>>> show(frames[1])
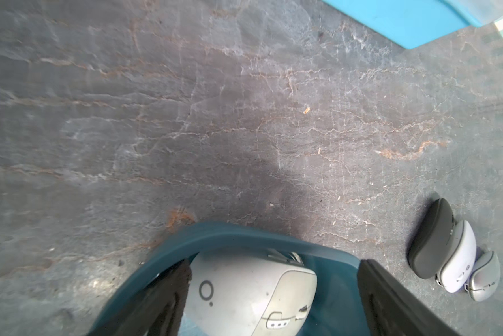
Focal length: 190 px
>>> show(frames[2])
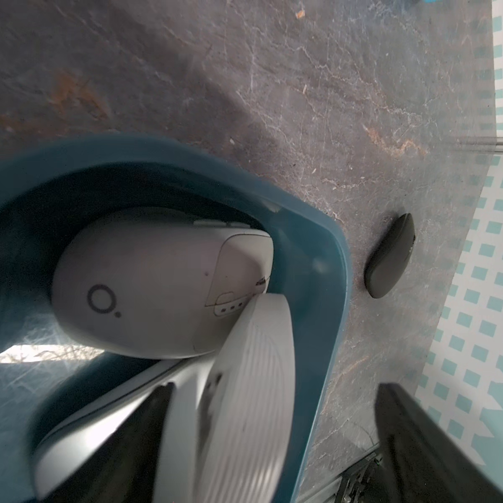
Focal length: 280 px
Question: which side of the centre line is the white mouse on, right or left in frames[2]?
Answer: left

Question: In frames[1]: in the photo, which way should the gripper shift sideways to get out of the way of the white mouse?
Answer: left

